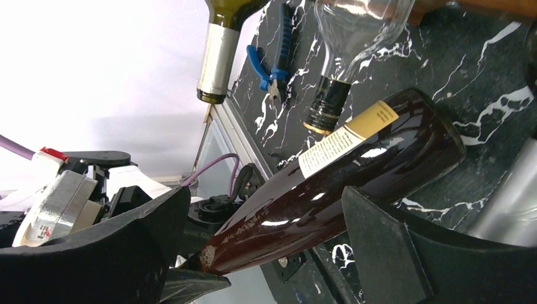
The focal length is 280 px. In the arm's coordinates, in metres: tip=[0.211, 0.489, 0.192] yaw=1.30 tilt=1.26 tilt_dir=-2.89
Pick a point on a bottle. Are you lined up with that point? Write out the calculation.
Bottle: at (354, 164)
Where the gripper would land if lowered vertically: (427, 185)
Error right in the image ≈ -0.005 m
Error up in the image ≈ 0.016 m
Image right, in the arm's axes = (cos(yaw), sin(yaw)) = (cos(1.30), sin(1.30)) = (0.267, 0.964)
Image up, in the arm's axes = (-sin(yaw), cos(yaw)) = (-0.964, 0.267)
Move = error right × image right + error up × image up = -0.005 × (0.267, 0.964) + 0.016 × (-0.964, 0.267) = (-0.017, -0.001) m
Goal = tip + move = (0.211, 0.489) + (-0.017, -0.001) = (0.194, 0.488) m
Length of the move = √((-0.017)² + (-0.001)²) = 0.017 m
Lined up (within 0.02 m)? 0.017 < 0.02, so yes
